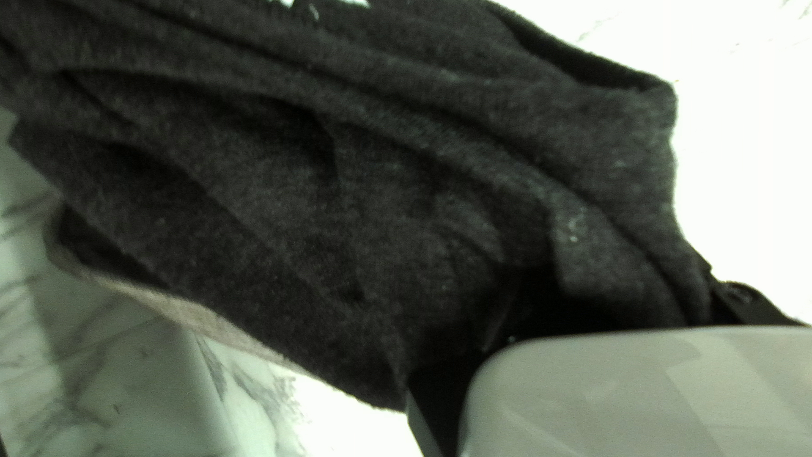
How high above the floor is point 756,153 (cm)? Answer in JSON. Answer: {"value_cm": 0}
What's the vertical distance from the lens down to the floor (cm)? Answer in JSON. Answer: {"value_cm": 37}
